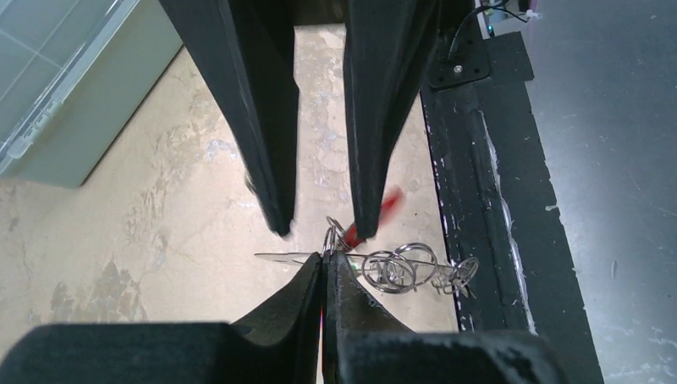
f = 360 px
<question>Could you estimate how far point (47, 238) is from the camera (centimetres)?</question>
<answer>53.8 cm</answer>
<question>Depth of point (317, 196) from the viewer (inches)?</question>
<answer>17.1 in</answer>
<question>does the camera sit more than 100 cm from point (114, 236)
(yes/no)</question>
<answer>No</answer>
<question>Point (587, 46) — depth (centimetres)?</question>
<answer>38.7 cm</answer>
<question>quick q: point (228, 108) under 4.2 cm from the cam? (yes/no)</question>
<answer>No</answer>
